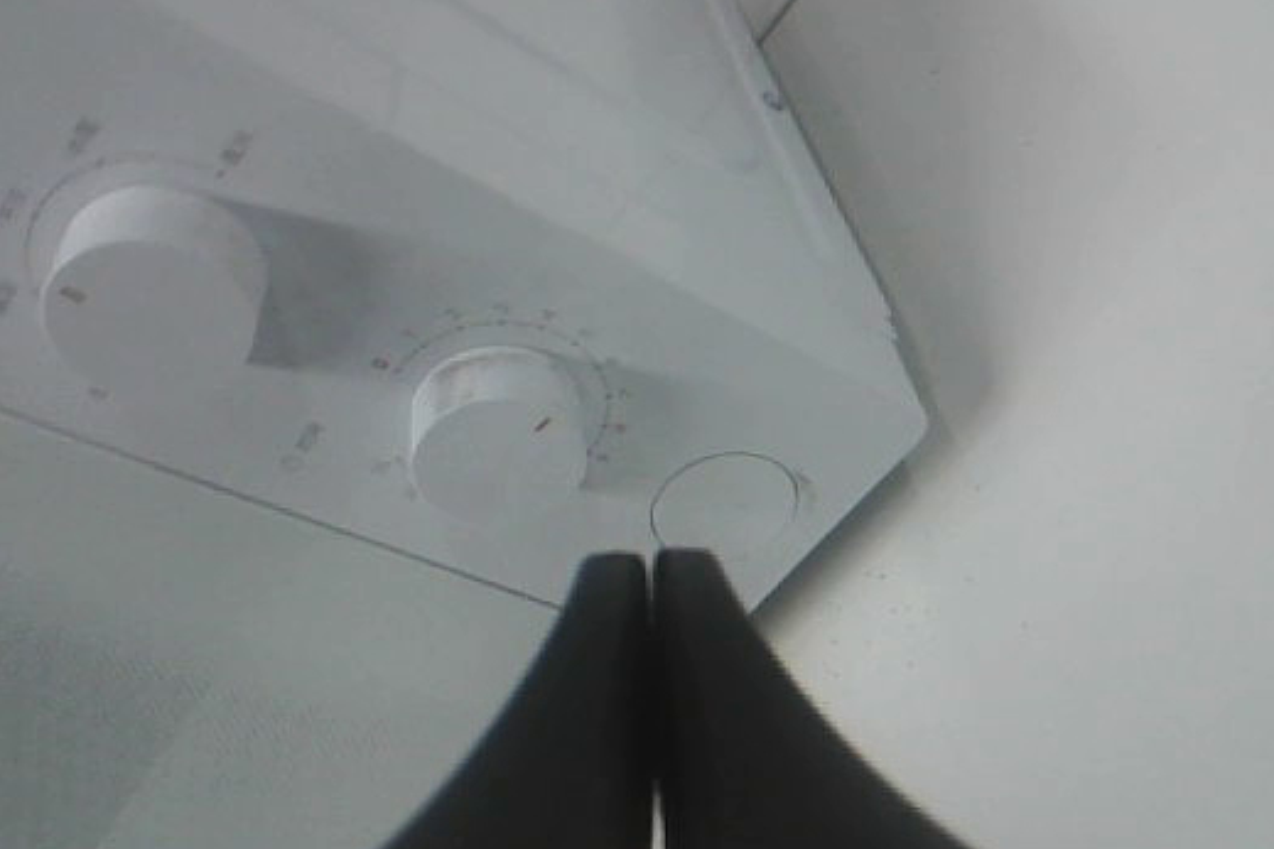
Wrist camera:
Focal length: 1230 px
Prompt: teleop here, will the round button near x=497, y=413 fit between the pads at 5 cm open? Format: JSON
Response: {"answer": true}

Prompt: Tell me the distance between the camera and the round button near x=497, y=413. (Unit: cm) Format: JSON
Response: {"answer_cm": 24.3}

